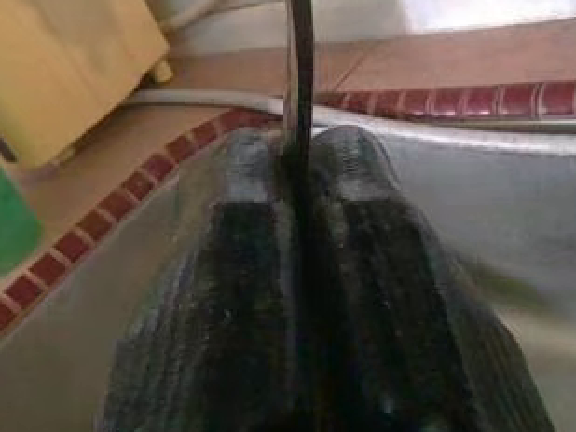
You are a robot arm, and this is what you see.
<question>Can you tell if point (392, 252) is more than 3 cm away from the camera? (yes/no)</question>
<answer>yes</answer>
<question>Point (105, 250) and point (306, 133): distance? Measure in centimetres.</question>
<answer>37.5</answer>
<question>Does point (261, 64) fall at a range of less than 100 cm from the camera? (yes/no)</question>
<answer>yes</answer>
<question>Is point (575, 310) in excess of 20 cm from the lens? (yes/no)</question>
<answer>yes</answer>
